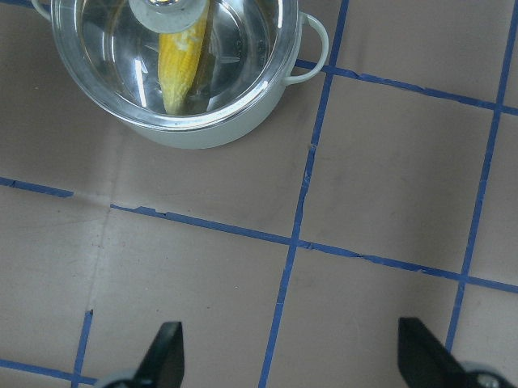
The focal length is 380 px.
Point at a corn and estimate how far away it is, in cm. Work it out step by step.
Position in the image: (180, 48)
Opposite edges: (159, 52), (199, 59)
Span in pixels = √((199 − 159)² + (59 − 52)²) = 41 px
Physical span ≈ 4.3 cm
Distance = focal length × physical span ÷ span in pixels = 380 × 4.3 ÷ 41 = 39.9 cm
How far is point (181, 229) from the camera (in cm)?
50.5
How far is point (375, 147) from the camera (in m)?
0.511
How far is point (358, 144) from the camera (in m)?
0.511
